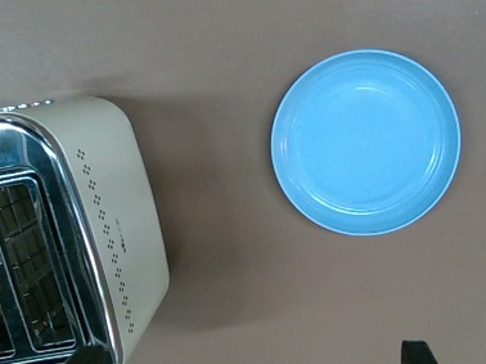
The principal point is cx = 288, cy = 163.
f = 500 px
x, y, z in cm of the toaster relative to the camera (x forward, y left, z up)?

(37.5, 18.1, -0.8)

